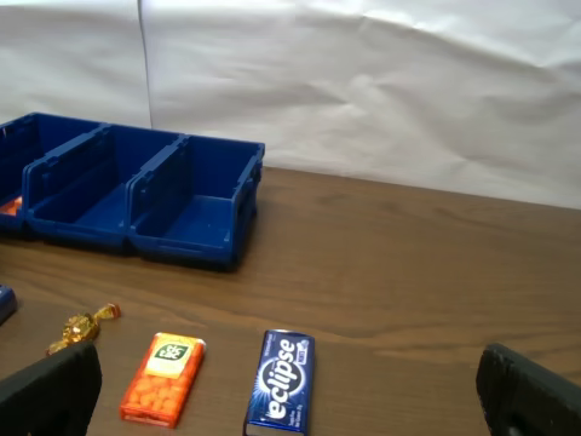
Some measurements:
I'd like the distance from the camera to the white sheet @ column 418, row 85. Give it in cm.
54.0cm
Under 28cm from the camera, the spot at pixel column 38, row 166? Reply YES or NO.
NO
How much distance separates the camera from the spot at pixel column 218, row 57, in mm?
551mm
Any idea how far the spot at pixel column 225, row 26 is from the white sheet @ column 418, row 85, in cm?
27.1cm
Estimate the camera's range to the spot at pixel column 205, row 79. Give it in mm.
568mm
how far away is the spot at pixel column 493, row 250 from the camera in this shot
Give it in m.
0.477m
